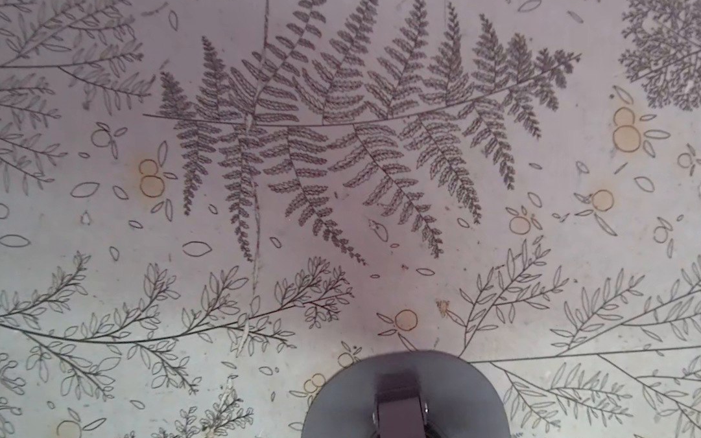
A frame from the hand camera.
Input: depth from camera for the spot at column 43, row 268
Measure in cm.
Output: 18.6
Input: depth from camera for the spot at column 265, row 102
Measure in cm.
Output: 17.8
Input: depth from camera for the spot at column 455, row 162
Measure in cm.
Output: 16.7
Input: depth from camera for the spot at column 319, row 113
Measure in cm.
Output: 17.5
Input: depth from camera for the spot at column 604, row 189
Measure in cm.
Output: 15.8
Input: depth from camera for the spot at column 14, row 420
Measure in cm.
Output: 18.5
